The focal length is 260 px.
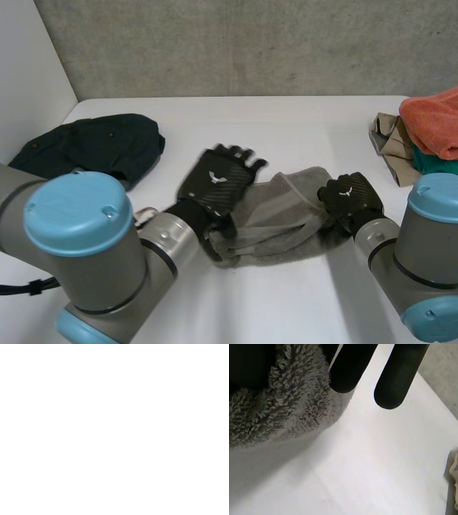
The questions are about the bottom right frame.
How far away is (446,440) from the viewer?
0.426 m

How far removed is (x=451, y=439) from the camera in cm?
44.2

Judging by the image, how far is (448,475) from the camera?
1.174 ft

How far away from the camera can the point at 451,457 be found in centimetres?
40.1
